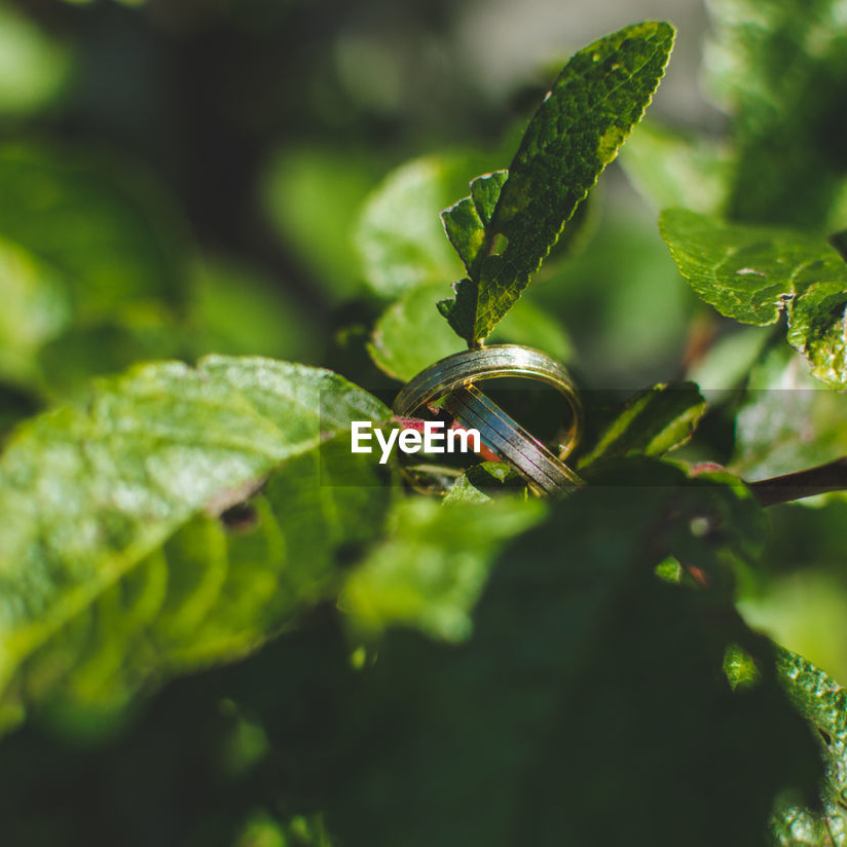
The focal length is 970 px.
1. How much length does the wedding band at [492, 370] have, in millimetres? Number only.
19
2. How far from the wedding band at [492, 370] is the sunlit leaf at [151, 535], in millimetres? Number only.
43
